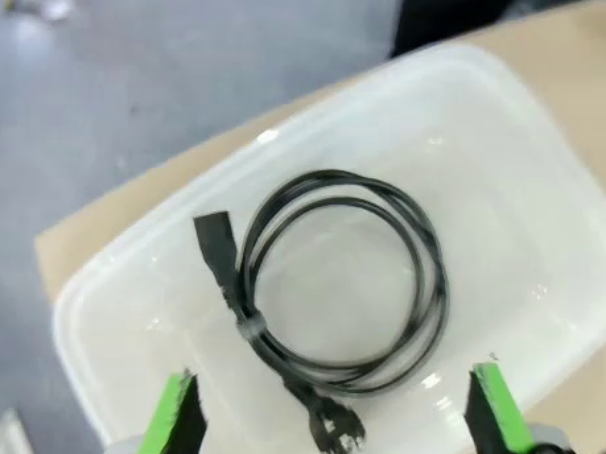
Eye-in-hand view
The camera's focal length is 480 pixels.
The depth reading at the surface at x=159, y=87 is 1.5 m.
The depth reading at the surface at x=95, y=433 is 1.3 m.
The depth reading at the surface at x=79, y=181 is 1.4 m.
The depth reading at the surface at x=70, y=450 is 1.2 m.
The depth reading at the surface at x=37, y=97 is 1.5 m.
